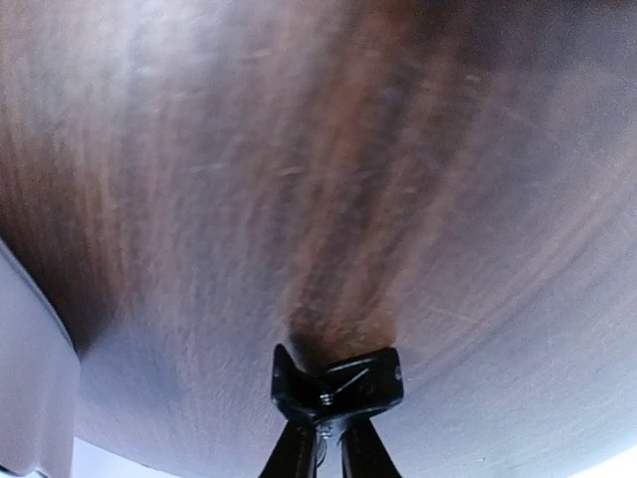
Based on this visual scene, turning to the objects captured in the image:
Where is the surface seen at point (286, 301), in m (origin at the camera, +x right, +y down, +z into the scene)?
(-0.007, 0.012, 0.061)

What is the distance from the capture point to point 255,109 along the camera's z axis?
0.039 m

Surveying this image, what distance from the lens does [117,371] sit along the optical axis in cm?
9.7

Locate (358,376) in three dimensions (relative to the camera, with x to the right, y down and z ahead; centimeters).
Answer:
(0.8, 3.1, 7.0)

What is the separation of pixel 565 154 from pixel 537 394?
0.086 m

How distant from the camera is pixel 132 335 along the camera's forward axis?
7.7cm

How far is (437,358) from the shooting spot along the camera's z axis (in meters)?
0.071

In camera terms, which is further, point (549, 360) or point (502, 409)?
point (502, 409)

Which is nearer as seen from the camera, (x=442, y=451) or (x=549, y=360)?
(x=549, y=360)

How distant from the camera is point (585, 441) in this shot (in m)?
0.140

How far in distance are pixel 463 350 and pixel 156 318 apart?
0.229ft

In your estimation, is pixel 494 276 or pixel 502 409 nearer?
pixel 494 276

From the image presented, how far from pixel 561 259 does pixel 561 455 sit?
0.729 ft

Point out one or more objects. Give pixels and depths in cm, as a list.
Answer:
- small black clip (338, 383): 7.2 cm

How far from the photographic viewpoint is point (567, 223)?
1.76 inches

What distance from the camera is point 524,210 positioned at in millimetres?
44

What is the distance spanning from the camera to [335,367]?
0.238 feet

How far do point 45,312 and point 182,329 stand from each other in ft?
0.130
